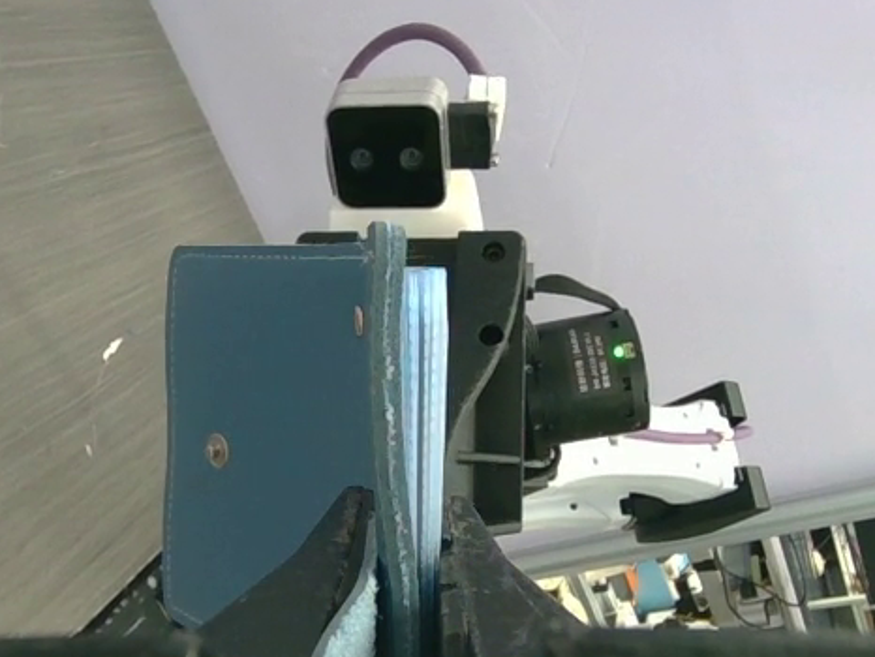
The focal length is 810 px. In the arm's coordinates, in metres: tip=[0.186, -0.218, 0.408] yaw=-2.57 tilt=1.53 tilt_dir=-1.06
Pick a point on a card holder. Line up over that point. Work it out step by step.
Card holder: pixel (265, 421)
Where the gripper would land: left of the image
Offset right in the image ≈ -0.009 m, ignoring height (the point only appears right of the landing spot because of the viewpoint)
Offset up in the image ≈ 0.023 m
Image right, in the arm's axes = (cos(yaw), sin(yaw)) = (cos(-2.57), sin(-2.57)) = (-0.841, -0.541)
Image up, in the arm's axes = (-sin(yaw), cos(yaw)) = (0.541, -0.841)
Move = offset right × image right + offset up × image up = -0.009 × (-0.841, -0.541) + 0.023 × (0.541, -0.841) = (0.020, -0.014) m
Goal = tip + move = (0.186, -0.218) + (0.020, -0.014) = (0.206, -0.232) m
Length of the move = √(0.020² + (-0.014)²) = 0.024 m
Already lined up (within 0.02 m)? 0.024 ≥ 0.02, so no
